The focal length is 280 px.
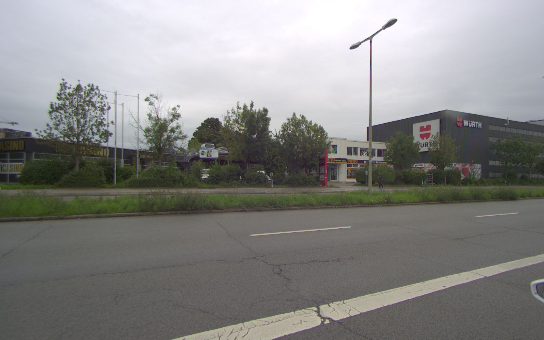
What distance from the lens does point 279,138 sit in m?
30.9

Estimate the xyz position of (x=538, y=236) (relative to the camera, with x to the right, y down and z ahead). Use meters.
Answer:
(6.93, 1.62, 7.31)

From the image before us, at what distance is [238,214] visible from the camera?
9.77 metres

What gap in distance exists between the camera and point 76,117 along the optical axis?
22.1 meters

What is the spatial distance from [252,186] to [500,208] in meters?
20.4

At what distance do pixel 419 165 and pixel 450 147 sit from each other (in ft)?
34.3

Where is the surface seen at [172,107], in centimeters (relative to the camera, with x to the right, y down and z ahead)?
(-1035, -629, 2839)

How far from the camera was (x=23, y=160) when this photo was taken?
2537 cm

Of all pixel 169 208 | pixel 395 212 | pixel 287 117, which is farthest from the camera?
pixel 287 117

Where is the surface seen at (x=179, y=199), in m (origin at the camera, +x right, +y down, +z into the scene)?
(-3.17, 0.88, 9.32)

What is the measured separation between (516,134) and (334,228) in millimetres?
60275

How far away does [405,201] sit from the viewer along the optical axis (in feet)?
45.3

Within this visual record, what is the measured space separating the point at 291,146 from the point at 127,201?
23929 millimetres

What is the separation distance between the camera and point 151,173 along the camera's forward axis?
2549 cm

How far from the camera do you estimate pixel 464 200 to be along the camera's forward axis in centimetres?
1572

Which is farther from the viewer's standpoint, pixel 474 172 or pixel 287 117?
pixel 474 172

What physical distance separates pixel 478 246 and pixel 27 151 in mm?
33292

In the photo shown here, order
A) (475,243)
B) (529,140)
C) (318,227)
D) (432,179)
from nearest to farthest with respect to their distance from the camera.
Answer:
(475,243) < (318,227) < (432,179) < (529,140)

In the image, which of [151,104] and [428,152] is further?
[428,152]

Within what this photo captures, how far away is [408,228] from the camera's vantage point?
790cm

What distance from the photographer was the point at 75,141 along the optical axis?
2357 centimetres

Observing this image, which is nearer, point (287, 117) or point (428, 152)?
point (287, 117)

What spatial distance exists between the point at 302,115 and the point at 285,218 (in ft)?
85.9
